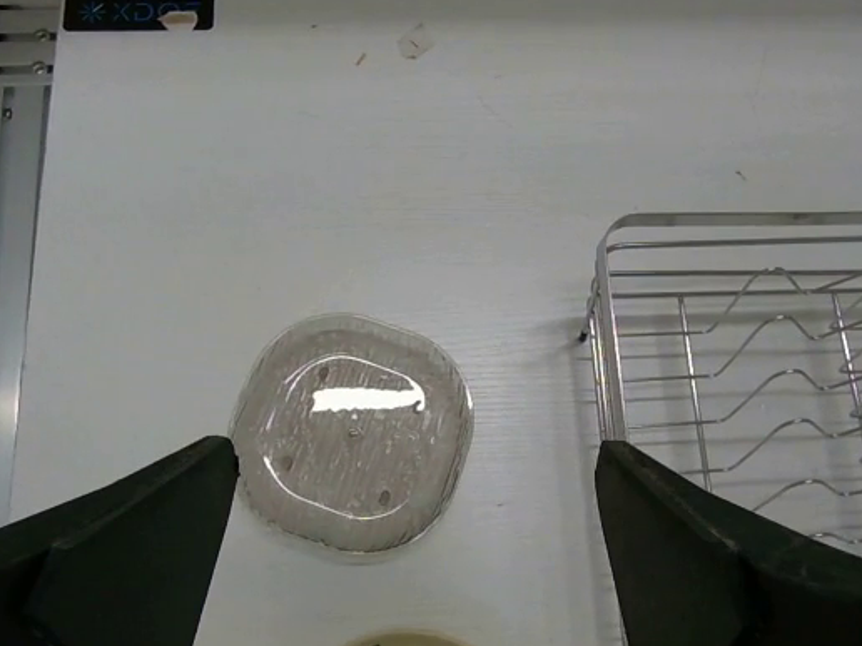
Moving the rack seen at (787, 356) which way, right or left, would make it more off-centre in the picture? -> Right
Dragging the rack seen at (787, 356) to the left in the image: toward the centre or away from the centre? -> Toward the centre
